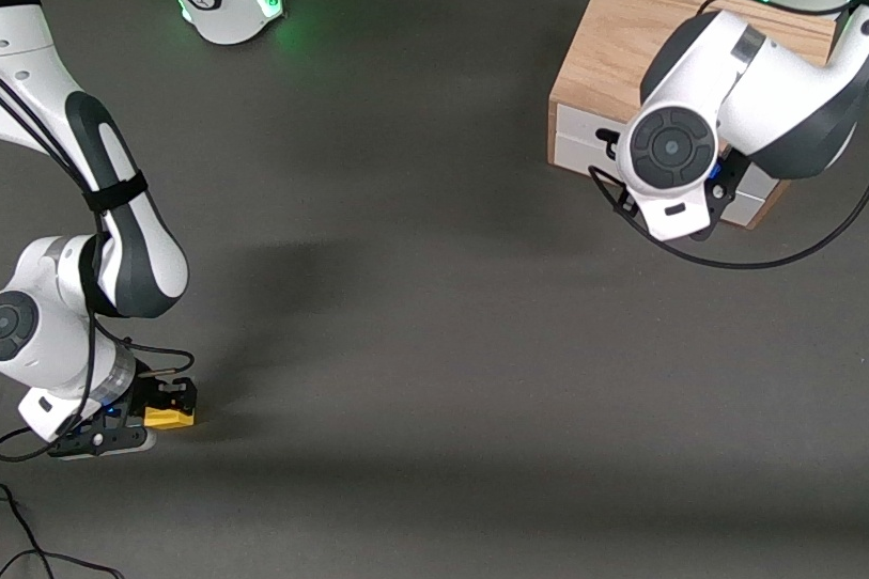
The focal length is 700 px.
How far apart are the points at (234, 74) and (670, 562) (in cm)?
106.1
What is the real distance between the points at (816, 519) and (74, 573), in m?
1.02
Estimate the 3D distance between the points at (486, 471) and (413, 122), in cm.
58.6
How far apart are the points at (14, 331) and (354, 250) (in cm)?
50.0
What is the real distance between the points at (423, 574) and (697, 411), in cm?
44.5
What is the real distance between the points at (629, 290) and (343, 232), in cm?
46.4
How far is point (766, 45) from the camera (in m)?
0.59
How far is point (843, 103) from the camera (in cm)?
57.5
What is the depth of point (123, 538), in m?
0.98
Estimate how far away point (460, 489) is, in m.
0.98
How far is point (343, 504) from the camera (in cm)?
98.5
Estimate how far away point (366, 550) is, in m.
0.96
